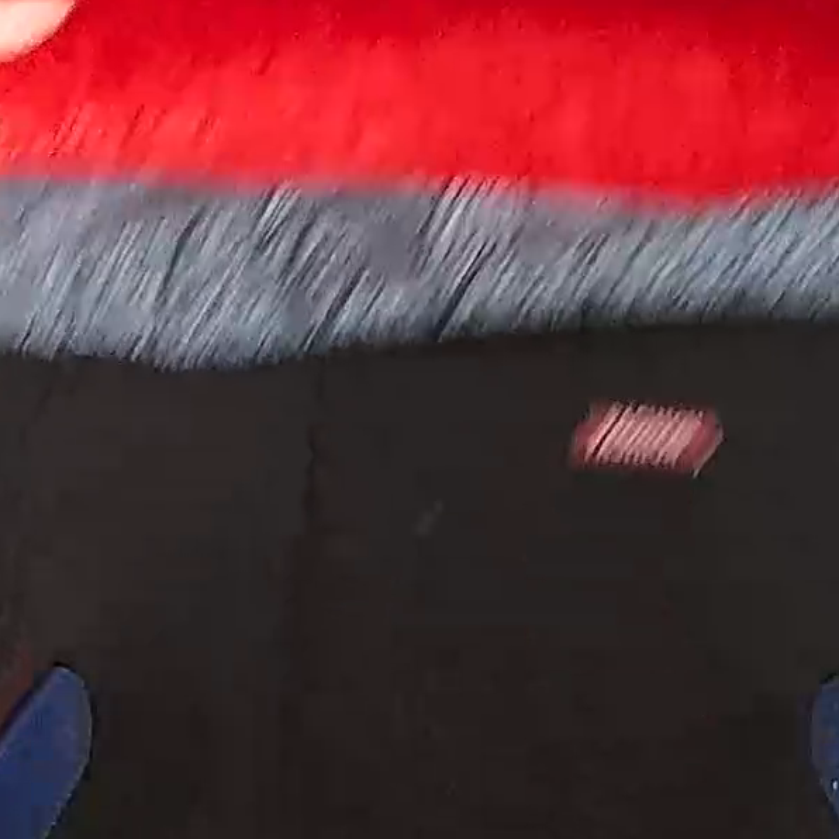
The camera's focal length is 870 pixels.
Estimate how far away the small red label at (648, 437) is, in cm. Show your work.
Real span ≈ 2.8 cm
Opposite edges: (573, 433), (722, 442)
Apparent span = √((722 - 573)² + (442 - 433)²) = 149 px
Depth = focal length · real span / apparent span = 870 · 2.8 / 149 = 16.3 cm
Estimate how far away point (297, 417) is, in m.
0.161
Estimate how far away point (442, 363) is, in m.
0.161
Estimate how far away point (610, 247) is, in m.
0.156
